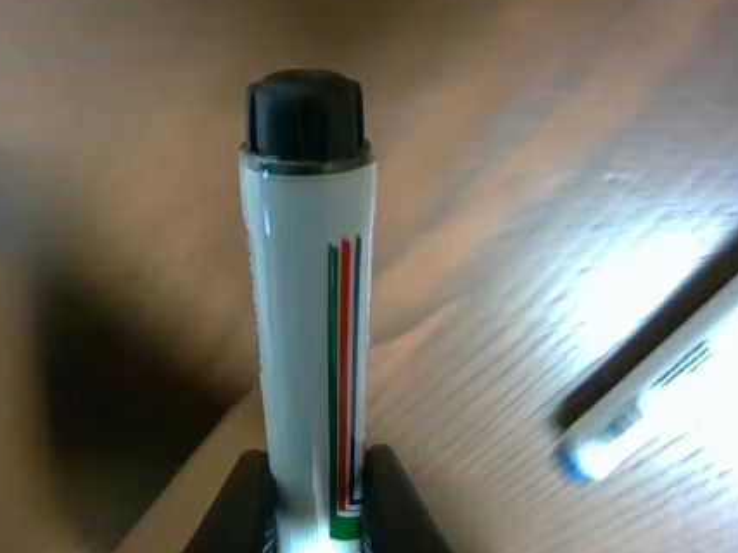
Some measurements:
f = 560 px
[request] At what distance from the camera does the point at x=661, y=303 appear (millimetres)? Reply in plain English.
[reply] The distance between the lens and the point at x=661, y=303 is 158 millimetres.
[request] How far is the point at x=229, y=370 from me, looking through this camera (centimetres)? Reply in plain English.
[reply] From the viewpoint of this photo, the point at x=229, y=370 is 21.6 centimetres away.
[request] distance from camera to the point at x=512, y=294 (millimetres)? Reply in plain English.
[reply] The point at x=512, y=294 is at a depth of 169 millimetres.
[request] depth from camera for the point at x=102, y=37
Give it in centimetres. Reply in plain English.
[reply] The point at x=102, y=37 appears at a camera distance of 17.2 centimetres.
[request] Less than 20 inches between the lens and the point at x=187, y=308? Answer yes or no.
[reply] yes
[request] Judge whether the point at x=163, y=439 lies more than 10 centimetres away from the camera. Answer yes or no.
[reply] yes
